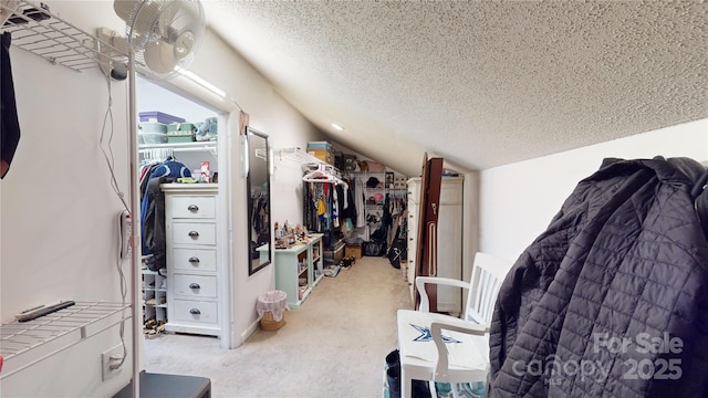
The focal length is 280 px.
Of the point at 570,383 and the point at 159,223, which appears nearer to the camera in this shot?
the point at 570,383

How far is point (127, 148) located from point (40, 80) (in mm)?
413

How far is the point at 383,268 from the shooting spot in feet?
15.8

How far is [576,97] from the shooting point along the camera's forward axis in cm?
77

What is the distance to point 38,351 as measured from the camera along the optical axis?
101 centimetres

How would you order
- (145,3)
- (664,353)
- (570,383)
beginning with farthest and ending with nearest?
(145,3) → (570,383) → (664,353)

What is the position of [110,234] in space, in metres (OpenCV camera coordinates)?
(-1.13, 0.17, 1.27)

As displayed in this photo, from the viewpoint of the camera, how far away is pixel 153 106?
11.2 ft

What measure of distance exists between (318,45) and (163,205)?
223 cm

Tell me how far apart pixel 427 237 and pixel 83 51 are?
7.85 feet

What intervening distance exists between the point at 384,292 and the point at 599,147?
306 cm

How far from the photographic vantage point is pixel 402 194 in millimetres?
5945

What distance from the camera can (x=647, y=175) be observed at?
58 cm

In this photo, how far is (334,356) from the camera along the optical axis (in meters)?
2.23

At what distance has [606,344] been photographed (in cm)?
52

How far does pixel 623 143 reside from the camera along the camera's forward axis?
89 cm

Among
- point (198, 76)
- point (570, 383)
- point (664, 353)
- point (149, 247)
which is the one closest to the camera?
point (664, 353)

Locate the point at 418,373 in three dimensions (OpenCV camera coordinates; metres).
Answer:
(0.30, 0.82, 1.29)

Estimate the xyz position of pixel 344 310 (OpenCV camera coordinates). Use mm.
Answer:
(-107, 1266, 3133)

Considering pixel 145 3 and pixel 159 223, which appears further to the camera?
pixel 159 223

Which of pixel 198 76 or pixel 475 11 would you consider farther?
pixel 198 76

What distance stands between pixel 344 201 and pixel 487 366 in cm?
418

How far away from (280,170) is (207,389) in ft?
8.37
